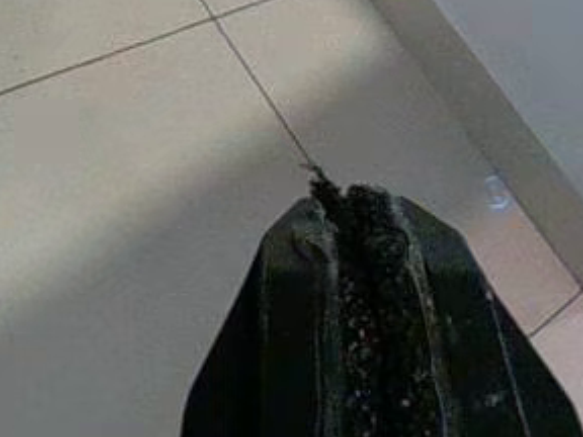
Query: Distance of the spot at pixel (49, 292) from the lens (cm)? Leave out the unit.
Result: 83.2
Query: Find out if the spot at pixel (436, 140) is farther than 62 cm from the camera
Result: Yes
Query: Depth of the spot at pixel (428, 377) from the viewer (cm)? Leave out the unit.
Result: 7.3
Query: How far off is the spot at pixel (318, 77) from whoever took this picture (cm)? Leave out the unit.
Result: 104.2
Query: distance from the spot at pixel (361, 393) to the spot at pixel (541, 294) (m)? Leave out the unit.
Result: 1.027
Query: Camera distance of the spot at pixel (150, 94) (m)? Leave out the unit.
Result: 0.942
